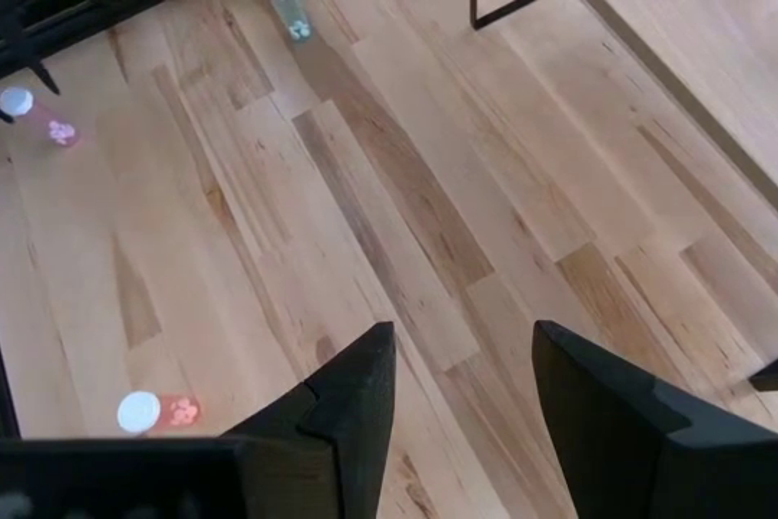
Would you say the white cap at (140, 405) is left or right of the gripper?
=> left
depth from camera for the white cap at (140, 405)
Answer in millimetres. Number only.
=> 314
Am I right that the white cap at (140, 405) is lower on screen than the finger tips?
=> yes
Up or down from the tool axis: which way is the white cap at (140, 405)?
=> down
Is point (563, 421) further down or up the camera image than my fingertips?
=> down
